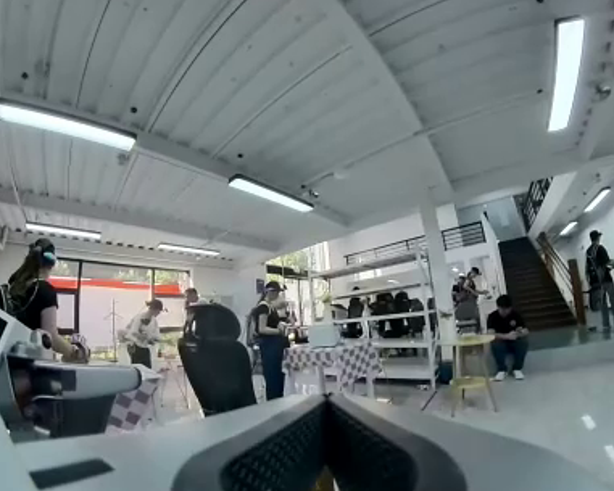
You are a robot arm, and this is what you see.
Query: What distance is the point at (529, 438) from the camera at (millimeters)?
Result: 954
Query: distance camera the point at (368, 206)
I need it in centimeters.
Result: 395.9
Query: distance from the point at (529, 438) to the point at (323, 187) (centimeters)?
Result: 346.7
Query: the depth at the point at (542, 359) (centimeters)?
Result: 197.2
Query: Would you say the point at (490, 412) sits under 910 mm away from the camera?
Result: no
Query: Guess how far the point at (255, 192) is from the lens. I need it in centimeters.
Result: 268.9
